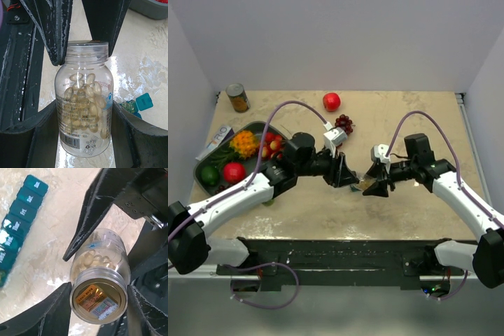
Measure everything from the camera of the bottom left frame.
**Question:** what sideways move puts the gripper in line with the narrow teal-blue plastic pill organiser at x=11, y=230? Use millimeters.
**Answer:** 144 to the left

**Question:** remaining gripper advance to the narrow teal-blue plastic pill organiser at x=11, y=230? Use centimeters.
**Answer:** 15.6

